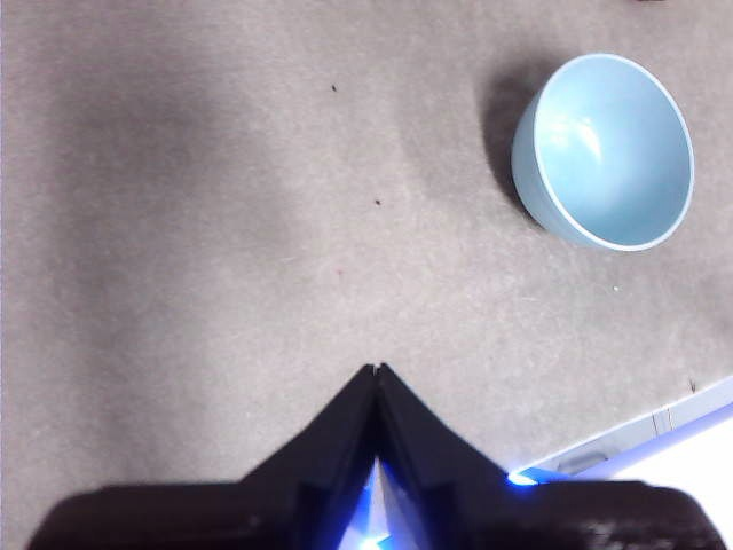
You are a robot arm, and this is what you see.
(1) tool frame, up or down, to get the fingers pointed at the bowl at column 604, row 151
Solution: It's up in the gripper's frame.
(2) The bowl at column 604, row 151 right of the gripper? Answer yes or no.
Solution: Yes.
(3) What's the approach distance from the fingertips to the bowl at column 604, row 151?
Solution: Still 0.264 m.
